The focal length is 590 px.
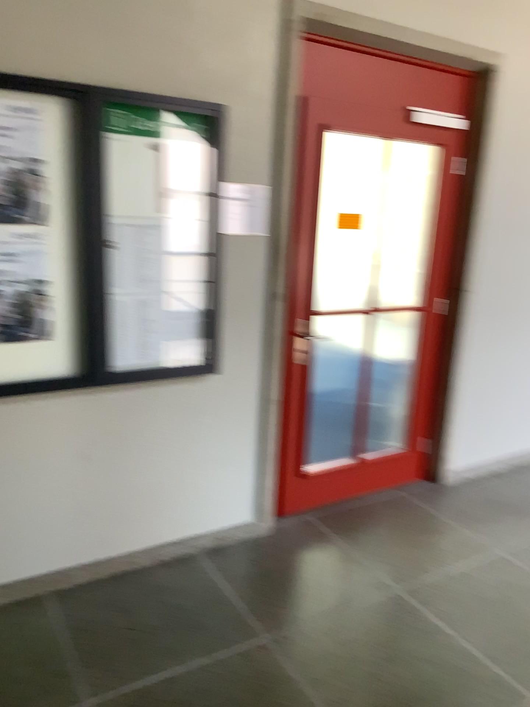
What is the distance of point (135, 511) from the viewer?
2.63m

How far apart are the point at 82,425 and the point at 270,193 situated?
4.30 feet

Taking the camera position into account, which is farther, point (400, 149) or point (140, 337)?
point (400, 149)

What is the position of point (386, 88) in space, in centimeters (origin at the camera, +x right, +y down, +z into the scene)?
(60, -127, 289)

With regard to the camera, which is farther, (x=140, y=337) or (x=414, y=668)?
(x=140, y=337)

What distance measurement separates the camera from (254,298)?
9.13ft

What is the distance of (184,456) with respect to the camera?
8.88ft

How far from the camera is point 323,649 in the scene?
7.24 feet

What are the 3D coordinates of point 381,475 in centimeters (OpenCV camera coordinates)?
(69, 76, 346)

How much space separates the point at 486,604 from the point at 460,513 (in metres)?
0.81

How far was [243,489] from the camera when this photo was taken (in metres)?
2.94

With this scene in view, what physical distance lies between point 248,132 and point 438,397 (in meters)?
2.04

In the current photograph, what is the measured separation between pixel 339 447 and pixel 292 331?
37.0 inches

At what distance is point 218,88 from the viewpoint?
96.0 inches

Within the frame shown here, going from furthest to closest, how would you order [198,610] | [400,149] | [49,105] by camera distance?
[400,149], [198,610], [49,105]

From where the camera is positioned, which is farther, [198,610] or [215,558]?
[215,558]

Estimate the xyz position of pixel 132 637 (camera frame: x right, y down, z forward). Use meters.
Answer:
(-0.49, 1.10, 2.20)

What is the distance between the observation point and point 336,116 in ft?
8.95

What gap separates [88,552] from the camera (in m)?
2.56

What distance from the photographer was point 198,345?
263 centimetres

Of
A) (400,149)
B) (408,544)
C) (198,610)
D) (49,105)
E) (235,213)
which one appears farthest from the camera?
(400,149)

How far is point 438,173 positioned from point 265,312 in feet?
4.41

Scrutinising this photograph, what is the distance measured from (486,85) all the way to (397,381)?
1723mm
